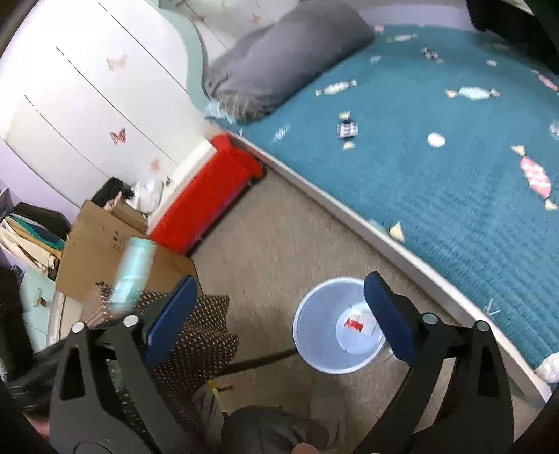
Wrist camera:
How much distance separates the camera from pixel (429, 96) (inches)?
16.4
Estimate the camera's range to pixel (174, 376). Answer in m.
0.261
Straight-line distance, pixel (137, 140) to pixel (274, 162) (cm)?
106.5
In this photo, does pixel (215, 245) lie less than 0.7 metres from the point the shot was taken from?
No.
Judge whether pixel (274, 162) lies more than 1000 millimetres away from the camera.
No.
